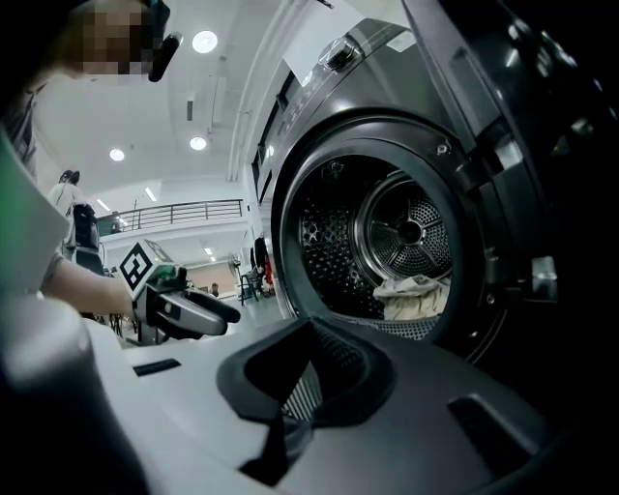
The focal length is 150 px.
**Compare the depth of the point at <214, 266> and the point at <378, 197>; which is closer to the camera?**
The point at <378, 197>.

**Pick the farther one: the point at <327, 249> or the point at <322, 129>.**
The point at <327, 249>.

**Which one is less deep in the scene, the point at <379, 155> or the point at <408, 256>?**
The point at <379, 155>.

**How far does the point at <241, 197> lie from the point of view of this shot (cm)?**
519.6 centimeters.

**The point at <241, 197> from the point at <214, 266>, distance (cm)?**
279.2 centimeters.

